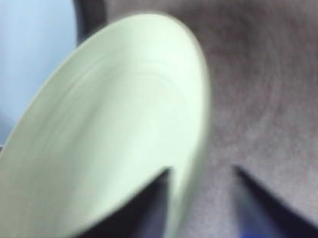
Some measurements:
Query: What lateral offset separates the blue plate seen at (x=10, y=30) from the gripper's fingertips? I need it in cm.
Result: 20.3 cm left to line up with the blue plate seen at (x=10, y=30).
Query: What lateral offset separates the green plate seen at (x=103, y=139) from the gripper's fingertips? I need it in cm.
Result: 6.5 cm left to line up with the green plate seen at (x=103, y=139).
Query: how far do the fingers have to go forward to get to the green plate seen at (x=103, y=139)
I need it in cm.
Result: Around 9.9 cm to go.
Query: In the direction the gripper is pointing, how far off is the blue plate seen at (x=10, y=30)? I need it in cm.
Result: The blue plate seen at (x=10, y=30): 27.1 cm.
